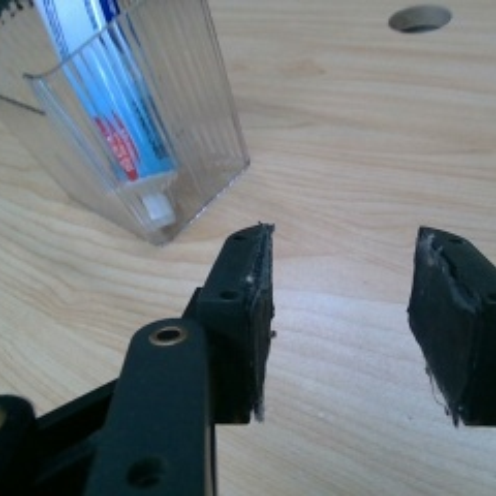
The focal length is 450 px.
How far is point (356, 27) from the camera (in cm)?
37.2
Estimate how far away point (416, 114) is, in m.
0.280
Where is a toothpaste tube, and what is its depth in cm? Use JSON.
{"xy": [112, 91], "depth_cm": 18.4}
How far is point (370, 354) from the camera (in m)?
0.185
